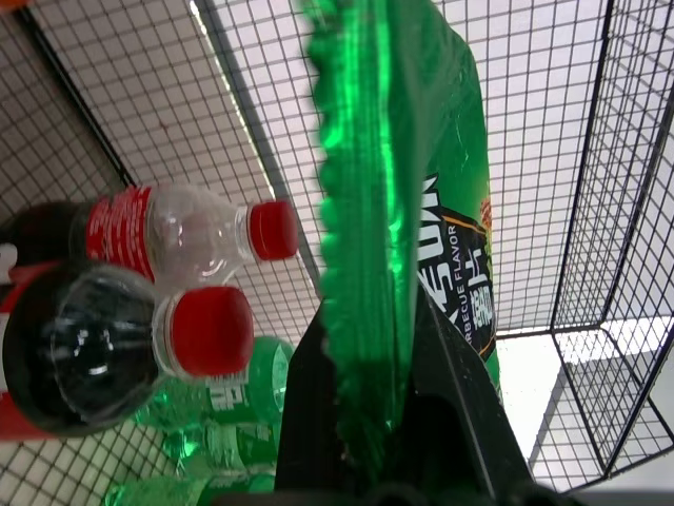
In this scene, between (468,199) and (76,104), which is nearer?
(468,199)

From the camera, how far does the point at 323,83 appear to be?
0.073 metres

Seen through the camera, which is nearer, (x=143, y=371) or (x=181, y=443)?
(x=143, y=371)

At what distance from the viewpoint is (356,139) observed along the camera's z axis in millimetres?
73

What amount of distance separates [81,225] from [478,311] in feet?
0.618

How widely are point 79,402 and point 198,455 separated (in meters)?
0.204

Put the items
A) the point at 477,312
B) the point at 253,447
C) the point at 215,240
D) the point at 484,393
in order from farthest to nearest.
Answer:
1. the point at 253,447
2. the point at 215,240
3. the point at 477,312
4. the point at 484,393

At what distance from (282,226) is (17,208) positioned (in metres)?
0.162

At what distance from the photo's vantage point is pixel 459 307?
123 mm

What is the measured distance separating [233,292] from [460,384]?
0.092 m

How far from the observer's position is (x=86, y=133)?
30.1cm

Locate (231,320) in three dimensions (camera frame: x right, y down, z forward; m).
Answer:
(-0.034, 0.021, 0.134)

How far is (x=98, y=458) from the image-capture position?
26.8 centimetres

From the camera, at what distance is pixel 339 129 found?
7.3 centimetres

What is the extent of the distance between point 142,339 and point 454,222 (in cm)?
10.6

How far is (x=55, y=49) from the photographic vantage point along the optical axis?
285 millimetres

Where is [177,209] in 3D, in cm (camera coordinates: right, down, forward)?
(-7.6, -2.2, 20.0)

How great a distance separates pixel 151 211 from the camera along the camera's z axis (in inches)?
7.73

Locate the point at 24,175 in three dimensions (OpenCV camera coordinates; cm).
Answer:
(-18.4, -4.7, 24.3)

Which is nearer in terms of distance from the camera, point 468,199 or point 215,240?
point 468,199

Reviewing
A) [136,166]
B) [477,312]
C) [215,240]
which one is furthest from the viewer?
[136,166]

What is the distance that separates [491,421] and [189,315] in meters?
0.096

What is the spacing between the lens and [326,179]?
0.074 metres
